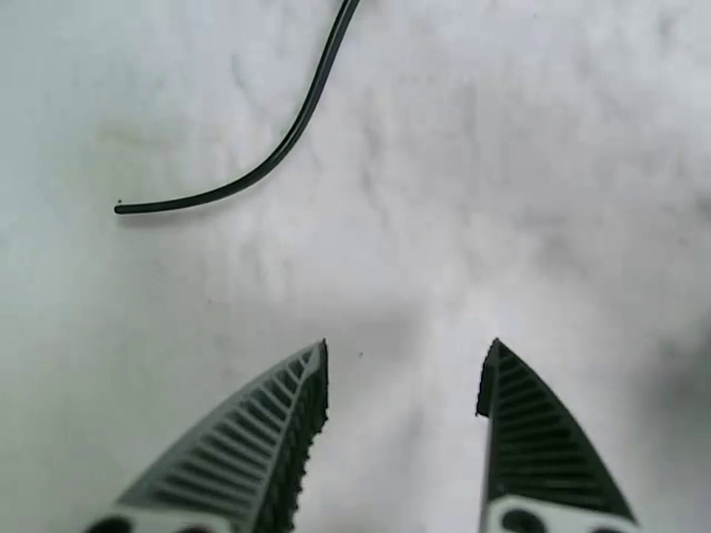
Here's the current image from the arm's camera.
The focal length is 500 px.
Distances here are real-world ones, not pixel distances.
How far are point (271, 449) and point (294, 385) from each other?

2.0 cm

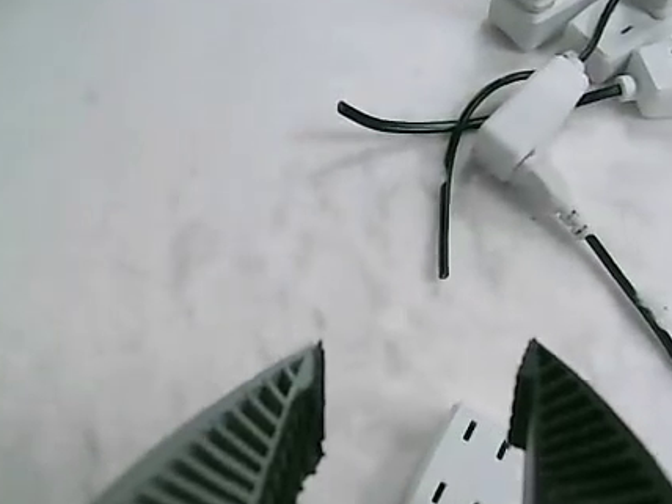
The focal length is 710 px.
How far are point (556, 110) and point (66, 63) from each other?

18.9 cm

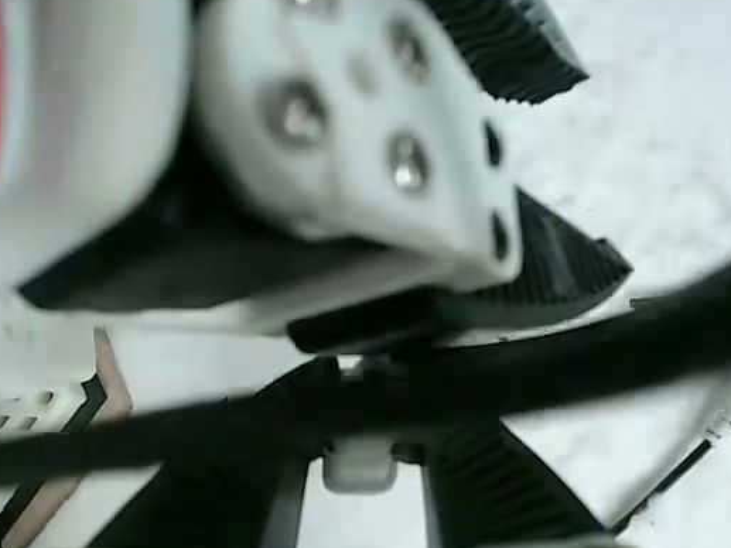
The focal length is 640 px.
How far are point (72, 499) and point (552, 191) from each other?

21.2 cm

